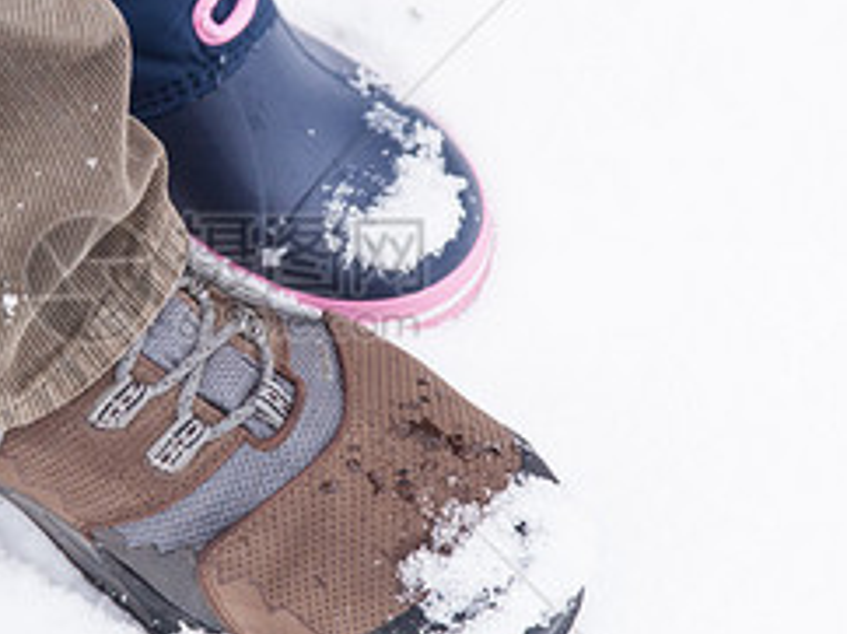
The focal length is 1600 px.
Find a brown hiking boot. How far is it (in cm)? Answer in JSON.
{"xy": [274, 506], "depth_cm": 44.8}
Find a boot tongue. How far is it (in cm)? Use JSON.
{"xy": [215, 373], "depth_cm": 43.8}
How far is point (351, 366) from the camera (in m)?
0.465
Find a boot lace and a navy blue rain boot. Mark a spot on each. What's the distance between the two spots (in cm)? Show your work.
Boot lace: at (190, 383), depth ≈ 43.3 cm
Navy blue rain boot: at (232, 47), depth ≈ 47.8 cm
Difference in the image plane ≈ 9.8 cm
Depth difference = 47.8 - 43.3 = 4.5 cm
Distance = √(difference in the image plane² + depth difference²) = √(9.8² + 4.5²) = 10.8 cm
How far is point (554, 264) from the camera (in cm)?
54.2
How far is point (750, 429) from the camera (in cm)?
52.4
